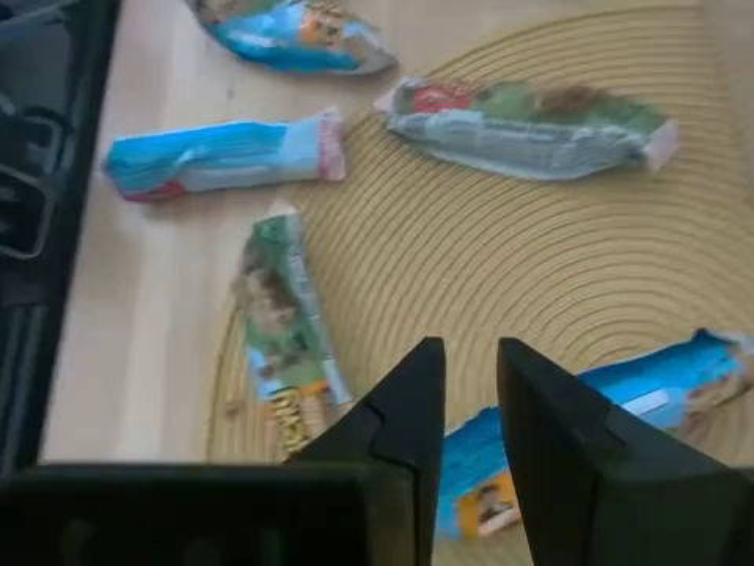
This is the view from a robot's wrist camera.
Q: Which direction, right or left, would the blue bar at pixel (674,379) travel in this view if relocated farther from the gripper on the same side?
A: right
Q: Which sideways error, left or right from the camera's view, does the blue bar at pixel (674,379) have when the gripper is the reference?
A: right
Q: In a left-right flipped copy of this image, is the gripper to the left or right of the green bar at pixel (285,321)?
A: left
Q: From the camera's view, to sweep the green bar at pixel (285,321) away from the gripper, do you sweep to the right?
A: no
